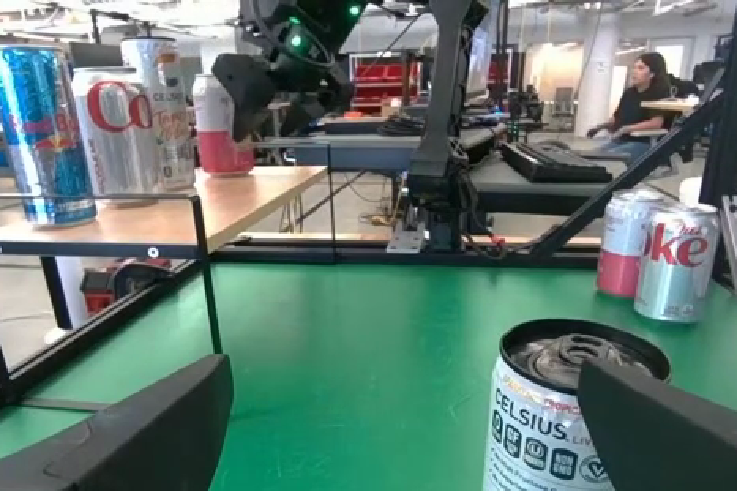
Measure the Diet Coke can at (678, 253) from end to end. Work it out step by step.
Physical span ≈ 11.8 cm
Edges: (667, 319), (687, 208)
Span in the image = √((687 − 667)² + (319 − 208)²) = 113 px
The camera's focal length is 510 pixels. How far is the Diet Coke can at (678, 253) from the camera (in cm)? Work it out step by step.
Distance from the camera = focal length × physical span / span in the image = 510 × 11.8 / 113 = 53.3 cm
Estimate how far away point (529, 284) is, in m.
0.651
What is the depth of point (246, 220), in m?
0.424
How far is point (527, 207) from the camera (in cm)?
89.4
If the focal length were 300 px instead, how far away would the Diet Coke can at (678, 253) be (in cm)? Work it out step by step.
Distance from the camera = focal length × physical span / span in the image = 300 × 11.8 / 113 = 31.3 cm
